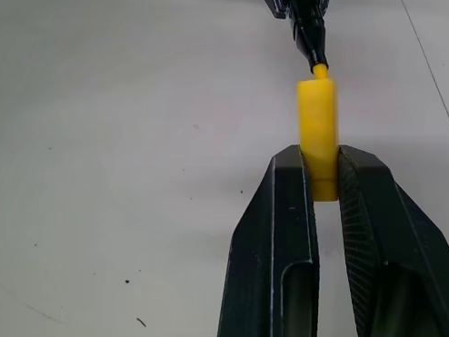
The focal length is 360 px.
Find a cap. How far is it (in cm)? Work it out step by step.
Position in the image: (316, 123)
Edges: (316, 65), (320, 201)
Span in pixels = √((320 - 316)² + (201 - 65)²) = 136 px
Real span ≈ 3.7 cm
Distance from the camera = focal length · real span / span in pixels = 360 · 3.7 / 136 = 9.8 cm
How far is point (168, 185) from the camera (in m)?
0.200
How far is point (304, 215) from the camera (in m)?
0.066
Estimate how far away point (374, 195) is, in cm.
7.0
